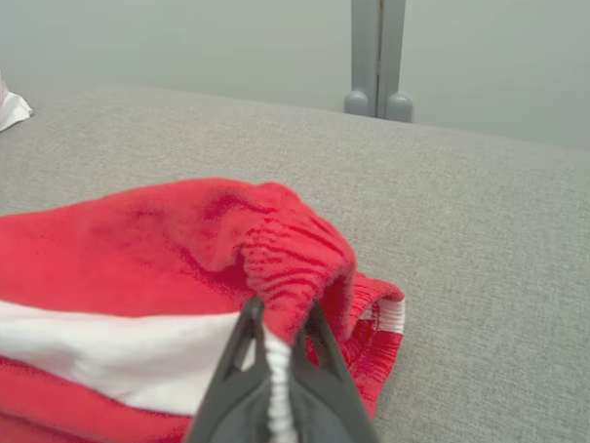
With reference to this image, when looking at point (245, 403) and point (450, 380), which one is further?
point (450, 380)

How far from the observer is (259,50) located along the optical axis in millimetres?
809

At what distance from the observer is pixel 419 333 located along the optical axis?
0.903 ft

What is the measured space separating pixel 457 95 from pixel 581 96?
0.154 m

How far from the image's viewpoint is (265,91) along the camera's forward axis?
33.65 inches

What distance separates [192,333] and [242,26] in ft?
2.505

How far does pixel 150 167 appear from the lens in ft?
1.380

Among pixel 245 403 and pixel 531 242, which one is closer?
pixel 245 403

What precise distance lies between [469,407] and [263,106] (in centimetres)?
36.5

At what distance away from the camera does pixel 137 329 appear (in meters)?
0.120

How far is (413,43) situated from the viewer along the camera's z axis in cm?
71.1

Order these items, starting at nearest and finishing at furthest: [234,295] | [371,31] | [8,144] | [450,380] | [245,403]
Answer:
1. [245,403]
2. [234,295]
3. [450,380]
4. [8,144]
5. [371,31]

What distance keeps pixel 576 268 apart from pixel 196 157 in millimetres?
302

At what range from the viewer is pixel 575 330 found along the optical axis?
0.892 feet

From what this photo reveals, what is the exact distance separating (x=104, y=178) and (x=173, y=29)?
531 mm

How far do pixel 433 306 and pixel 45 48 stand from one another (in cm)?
104.1

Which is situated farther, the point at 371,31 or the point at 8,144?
the point at 371,31

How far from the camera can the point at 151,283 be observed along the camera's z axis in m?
0.130

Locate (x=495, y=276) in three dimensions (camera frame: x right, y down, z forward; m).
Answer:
(0.124, 0.035, 0.305)

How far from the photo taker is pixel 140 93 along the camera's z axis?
56.9 centimetres

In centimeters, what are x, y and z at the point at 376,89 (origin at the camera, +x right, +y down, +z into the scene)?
(12.6, -20.2, 77.7)

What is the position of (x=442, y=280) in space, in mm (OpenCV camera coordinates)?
(91, 37, 304)

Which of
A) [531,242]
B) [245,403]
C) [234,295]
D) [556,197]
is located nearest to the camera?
[245,403]
